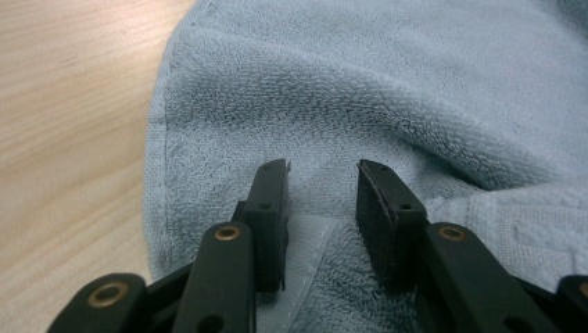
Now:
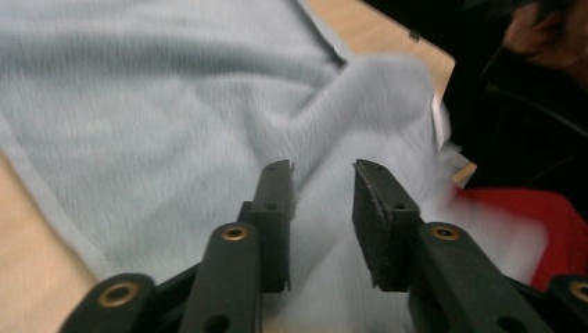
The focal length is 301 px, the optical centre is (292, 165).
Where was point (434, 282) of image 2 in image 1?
on the gripper
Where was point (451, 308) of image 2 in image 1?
on the gripper
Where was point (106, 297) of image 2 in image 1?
on the gripper
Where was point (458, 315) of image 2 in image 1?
on the gripper
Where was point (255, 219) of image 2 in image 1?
on the gripper
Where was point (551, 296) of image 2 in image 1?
on the gripper
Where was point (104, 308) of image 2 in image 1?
on the gripper
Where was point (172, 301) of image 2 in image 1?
on the gripper
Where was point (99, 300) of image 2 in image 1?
on the gripper
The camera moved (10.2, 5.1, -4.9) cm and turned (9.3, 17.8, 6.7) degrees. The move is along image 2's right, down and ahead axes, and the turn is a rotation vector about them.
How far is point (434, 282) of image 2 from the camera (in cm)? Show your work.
In image 1: it moves with the camera, so can't triangulate
Depth by eye ~ 5.9 cm
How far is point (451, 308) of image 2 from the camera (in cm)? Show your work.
In image 1: it moves with the camera, so can't triangulate
Depth by eye ~ 5.2 cm
